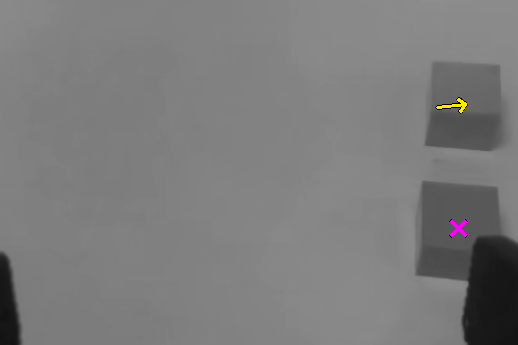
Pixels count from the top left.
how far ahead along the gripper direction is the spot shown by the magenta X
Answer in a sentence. Projected onto the approach axis, the distance from the fingertips to the spot shown by the magenta X comes to 0.178 metres.
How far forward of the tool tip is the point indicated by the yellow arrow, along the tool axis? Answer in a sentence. The along-axis distance from the fingertips to the point indicated by the yellow arrow works out to 0.239 metres.
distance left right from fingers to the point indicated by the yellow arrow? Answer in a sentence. The off-center distance of the point indicated by the yellow arrow from the gripper centerline is 0.149 metres to the right.
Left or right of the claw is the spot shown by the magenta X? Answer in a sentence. Horizontally, the spot shown by the magenta X is offset from the gripper to the right.
